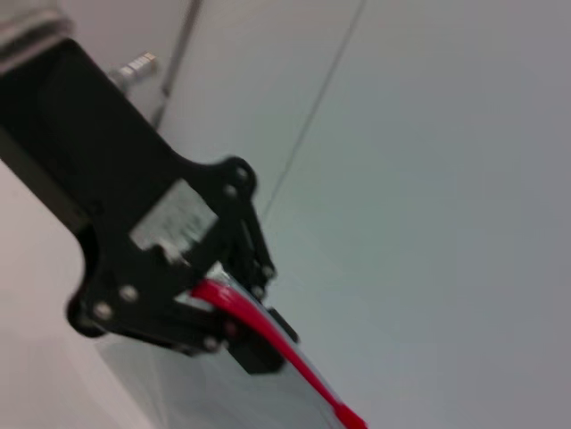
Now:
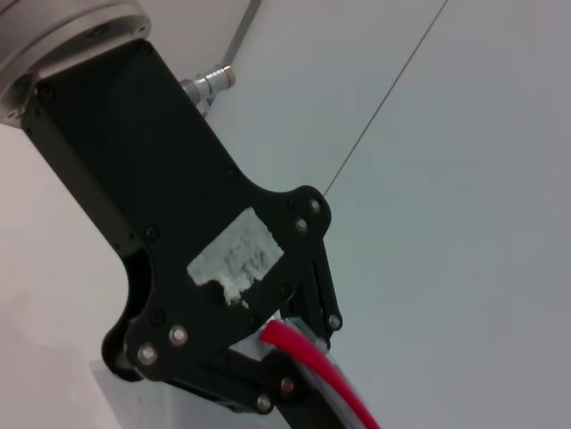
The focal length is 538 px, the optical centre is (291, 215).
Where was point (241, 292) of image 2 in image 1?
[181, 253]
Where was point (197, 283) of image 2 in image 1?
[141, 248]
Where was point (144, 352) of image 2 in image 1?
[100, 308]
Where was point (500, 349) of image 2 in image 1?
[452, 297]
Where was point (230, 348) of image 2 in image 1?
[177, 300]
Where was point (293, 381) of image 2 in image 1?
[234, 324]
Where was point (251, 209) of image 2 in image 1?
[183, 180]
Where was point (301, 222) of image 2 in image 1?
[230, 188]
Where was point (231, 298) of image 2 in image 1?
[172, 257]
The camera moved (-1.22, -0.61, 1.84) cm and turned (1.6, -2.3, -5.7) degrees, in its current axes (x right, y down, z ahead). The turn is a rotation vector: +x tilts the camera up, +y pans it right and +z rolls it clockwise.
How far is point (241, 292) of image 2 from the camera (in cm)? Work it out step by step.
Match in image 1: (181, 253)
Lens distortion: small
With the camera's turn undone = (181, 253) rotated by (-1.6, 2.3, 5.7) degrees = (199, 258)
Disparity in x = 199 - 241 = -42 px
Pixels from centre = 199 - 291 = -92 px
Depth = (focal length * move right - pixels from centre * move ahead) / disparity = (538 * (-1.22) - (-92) * 1.84) / (-42) = (-656.36 - (-169.28)) / (-42) = -487.08 / (-42) = 11.6 cm
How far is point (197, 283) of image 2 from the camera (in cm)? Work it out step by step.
Match in image 1: (141, 248)
Lens distortion: small
With the camera's turn undone = (141, 248) rotated by (-1.6, 2.3, 5.7) degrees = (161, 249)
Disparity in x = 161 - 197 = -36 px
Pixels from centre = 161 - 291 = -130 px
Depth = (focal length * move right - pixels from centre * move ahead) / disparity = (538 * (-1.22) - (-130) * 1.84) / (-36) = (-656.36 - (-239.2)) / (-36) = -417.16 / (-36) = 11.6 cm
